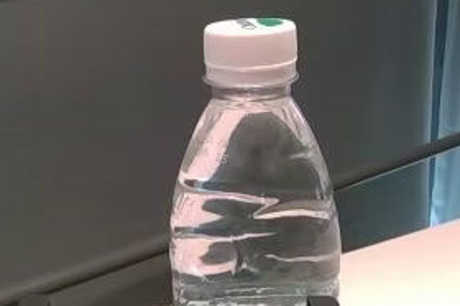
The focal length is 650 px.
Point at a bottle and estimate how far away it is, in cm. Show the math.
Pixel: (253, 206)
Opposite edges: (172, 230), (339, 236)
Span in the image = sqrt((339 - 172)^2 + (236 - 230)^2) = 167 px
Actual span ≈ 6.0 cm
Distance = focal length * actual span / span in the image = 650 * 6.0 / 167 = 23.4 cm
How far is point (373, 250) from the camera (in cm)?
52.8
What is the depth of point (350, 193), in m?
1.261
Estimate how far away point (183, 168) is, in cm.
23.6
